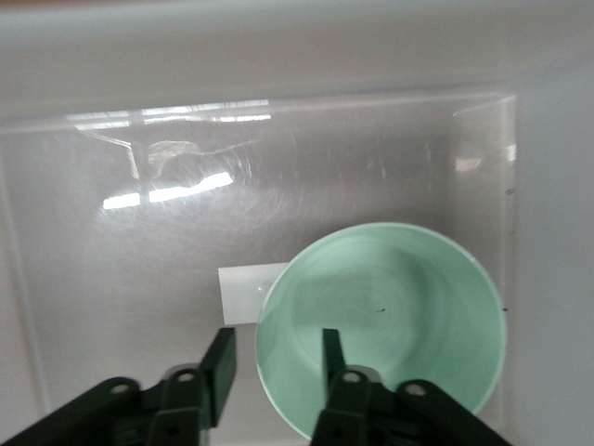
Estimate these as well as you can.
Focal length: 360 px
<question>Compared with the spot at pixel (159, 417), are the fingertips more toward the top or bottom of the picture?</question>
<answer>top</answer>
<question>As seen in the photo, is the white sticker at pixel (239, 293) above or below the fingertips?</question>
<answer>above</answer>
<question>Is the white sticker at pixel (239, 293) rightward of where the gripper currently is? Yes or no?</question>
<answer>no</answer>
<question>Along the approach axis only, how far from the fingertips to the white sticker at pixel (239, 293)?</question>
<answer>5 centimetres</answer>
